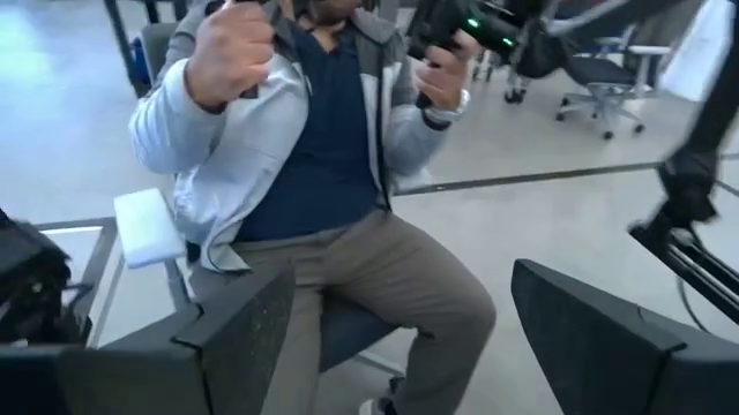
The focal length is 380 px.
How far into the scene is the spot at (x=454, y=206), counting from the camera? 6.8 ft.
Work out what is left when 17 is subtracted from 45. Subtracting 17 from 45 leaves 28.
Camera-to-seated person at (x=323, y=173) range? 2.5 ft.
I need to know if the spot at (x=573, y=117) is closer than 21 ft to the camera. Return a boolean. True
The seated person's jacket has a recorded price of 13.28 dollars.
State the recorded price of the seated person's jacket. 13.28 dollars
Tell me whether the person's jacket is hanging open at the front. Yes, the jacket is open, showing a dark shirt underneath.
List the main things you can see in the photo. I can see a seated person holding dark devices, black gripper jaws, office chairs, a white pad, dark mechanical arms and a pale floor.
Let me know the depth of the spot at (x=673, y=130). 10.2 ft.
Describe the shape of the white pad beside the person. Rectangular with rounded edges
